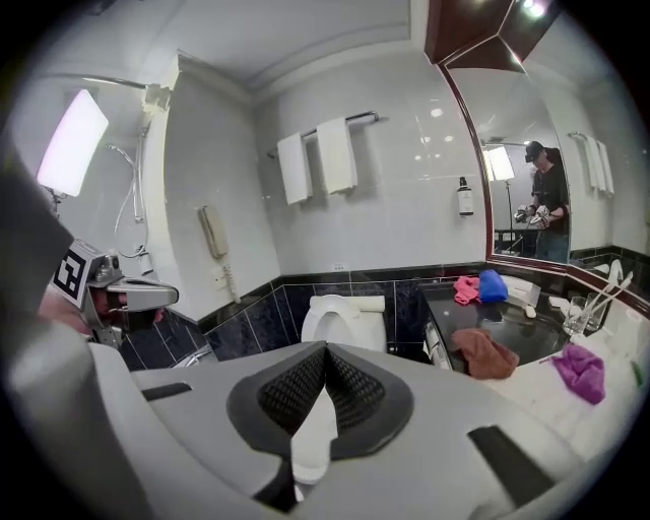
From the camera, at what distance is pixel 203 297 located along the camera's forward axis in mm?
512

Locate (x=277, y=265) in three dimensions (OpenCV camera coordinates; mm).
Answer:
(-319, 13, 968)

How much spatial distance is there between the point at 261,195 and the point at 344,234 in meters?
0.571

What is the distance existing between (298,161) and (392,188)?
46.4cm

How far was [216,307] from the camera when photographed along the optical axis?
56.0 centimetres

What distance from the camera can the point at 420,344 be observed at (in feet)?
2.529

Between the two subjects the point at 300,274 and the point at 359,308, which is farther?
the point at 300,274

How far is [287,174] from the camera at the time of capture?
693 mm

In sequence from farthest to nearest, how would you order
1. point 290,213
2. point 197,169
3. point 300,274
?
point 300,274
point 290,213
point 197,169

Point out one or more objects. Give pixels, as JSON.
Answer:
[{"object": "brown cloth", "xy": [486, 352]}]

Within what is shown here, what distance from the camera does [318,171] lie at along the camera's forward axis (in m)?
0.723

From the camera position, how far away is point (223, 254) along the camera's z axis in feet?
1.889

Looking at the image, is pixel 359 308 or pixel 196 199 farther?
pixel 359 308

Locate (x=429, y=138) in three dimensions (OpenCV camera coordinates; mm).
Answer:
(464, -568, 503)

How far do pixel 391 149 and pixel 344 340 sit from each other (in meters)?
0.909

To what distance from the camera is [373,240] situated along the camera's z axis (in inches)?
28.54

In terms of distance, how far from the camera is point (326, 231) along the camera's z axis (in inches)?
31.36

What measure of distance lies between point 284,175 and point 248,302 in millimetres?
676
